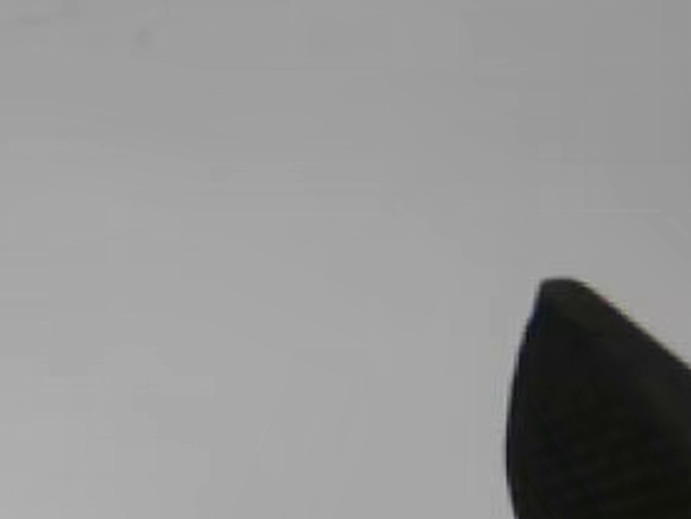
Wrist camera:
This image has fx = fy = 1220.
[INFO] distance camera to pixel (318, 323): 37.2 centimeters
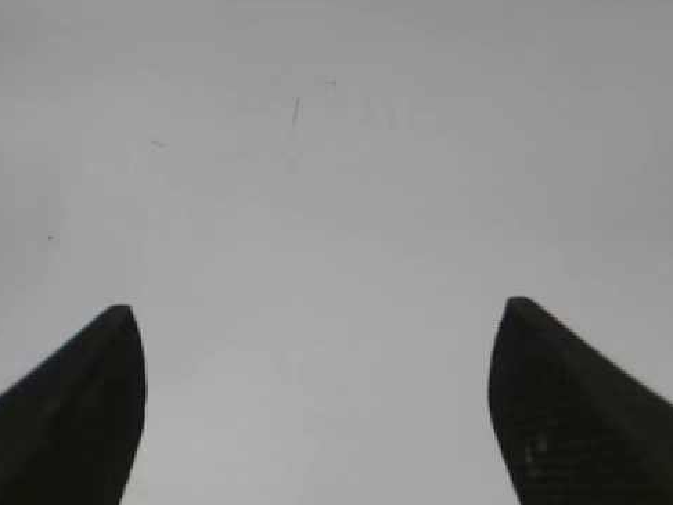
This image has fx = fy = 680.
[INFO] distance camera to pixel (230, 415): 34.0 centimeters
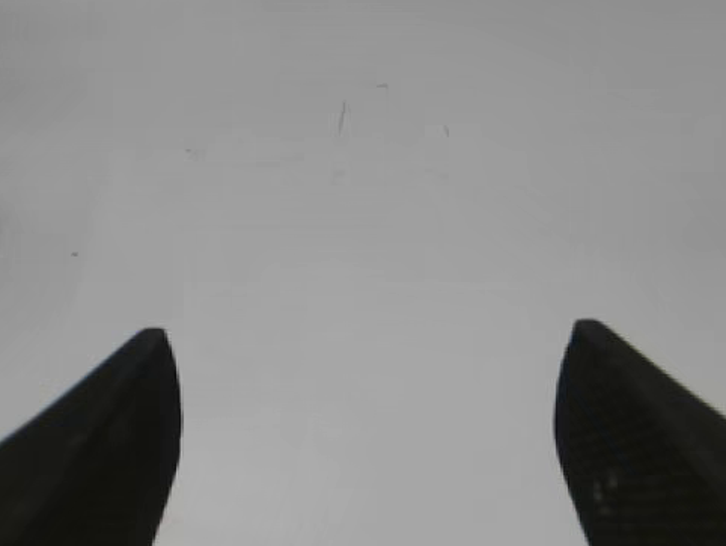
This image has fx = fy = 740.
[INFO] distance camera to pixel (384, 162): 44.0 centimeters
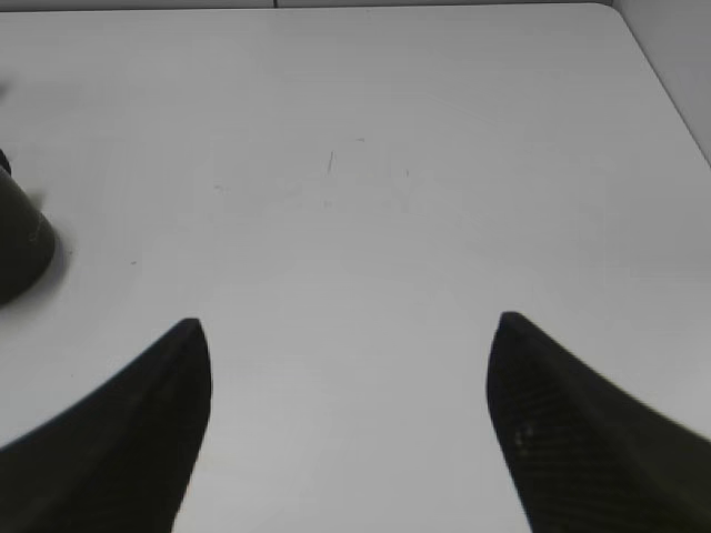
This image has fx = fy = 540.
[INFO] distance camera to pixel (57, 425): 7.8 centimeters
